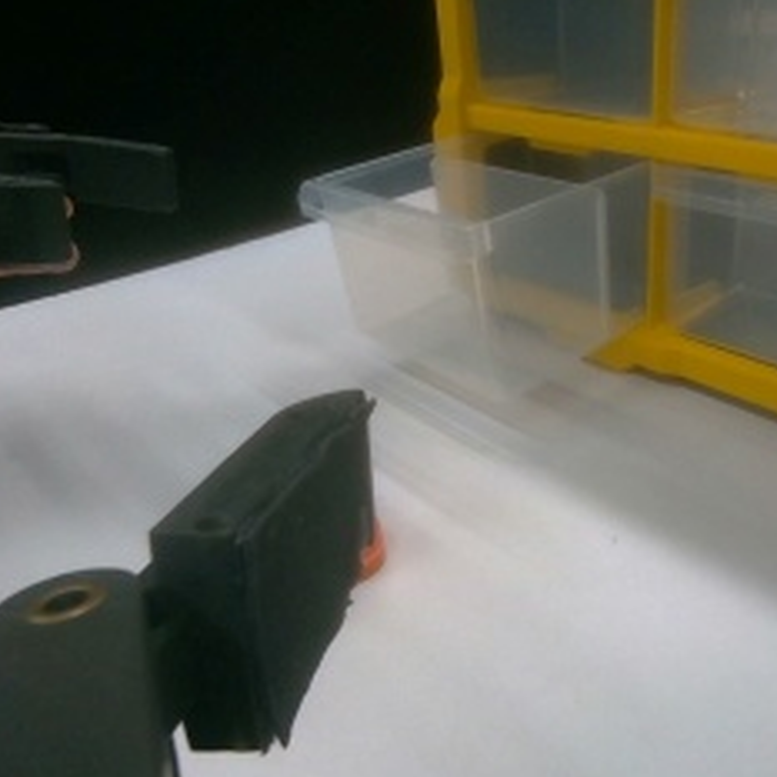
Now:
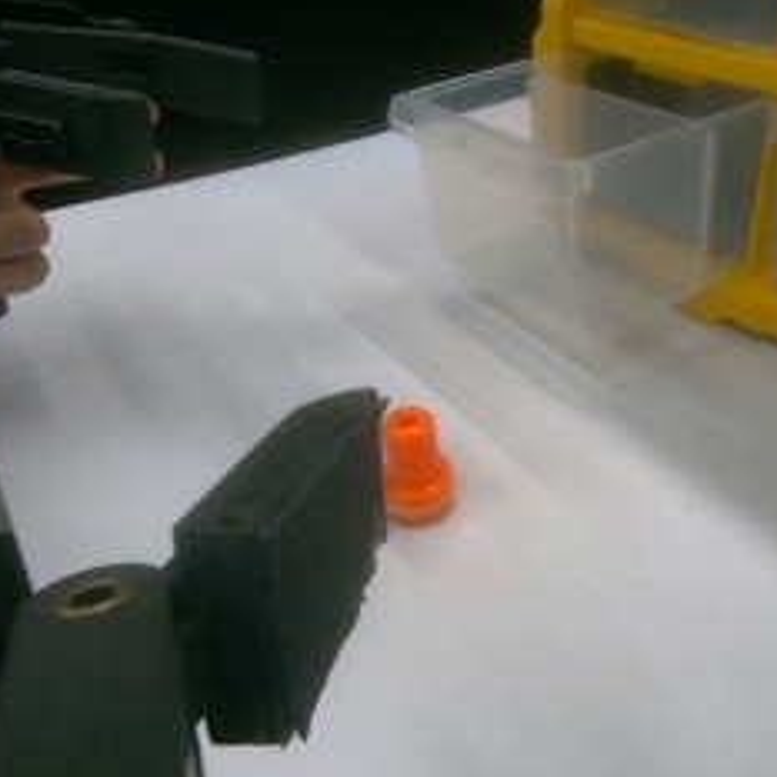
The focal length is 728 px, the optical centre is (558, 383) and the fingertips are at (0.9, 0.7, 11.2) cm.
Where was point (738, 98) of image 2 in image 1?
[621, 163]
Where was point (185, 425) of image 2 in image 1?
[106, 510]
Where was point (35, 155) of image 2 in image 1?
out of view
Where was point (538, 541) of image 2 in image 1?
[470, 585]
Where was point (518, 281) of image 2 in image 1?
[437, 349]
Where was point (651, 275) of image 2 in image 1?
[560, 331]
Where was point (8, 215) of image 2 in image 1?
out of view
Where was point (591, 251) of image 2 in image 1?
[501, 313]
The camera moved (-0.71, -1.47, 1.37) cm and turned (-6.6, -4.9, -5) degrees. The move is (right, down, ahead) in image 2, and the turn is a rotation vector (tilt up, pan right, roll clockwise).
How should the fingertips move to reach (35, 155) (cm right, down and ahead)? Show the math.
Match in image 1: out of view, so can't triangulate
Depth by eye ≈ 19.4 cm
Right of the camera ≈ -14.1 cm
Down from the camera ≈ -6.2 cm
Offset = (right, down, depth) − fingertips = (-14.1, -6.2, 19.4) − (0.9, 0.7, 11.2) = (-15.0, -6.9, 8.2) cm
Between the fingers? no
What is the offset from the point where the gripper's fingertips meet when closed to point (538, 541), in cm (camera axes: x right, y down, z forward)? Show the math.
Match in image 1: (470, 585)
Lens distortion: small
Corrected for the turn = (470, 585) rotated by (6.6, 4.9, 5) degrees = (521, 491)
Shift in y = 491 − 541 = -50 px
Pixels from centre = 491 − 383 = 108 px
Depth = (focal length × move down − pixels from centre × move ahead) / shift = (728 × (-1.47) − 108 × 1.37) / (-50) = (-1070.16 − 147.96) / (-50) = -1218.12 / (-50) = 24.4 cm
Right of the camera = (x − centre x) × depth / focal length = (538 − 558) × 24.4 / 728 = -0.7 cm
Down from the camera = (y − centre y) × depth / focal length = (541 − 383) × 24.4 / 728 = 5.3 cm
Offset = (right, down, depth) − fingertips = (-0.7, 5.3, 24.4) − (0.9, 0.7, 11.2) = (-1.6, 4.6, 13.2) cm
Between the fingers? no
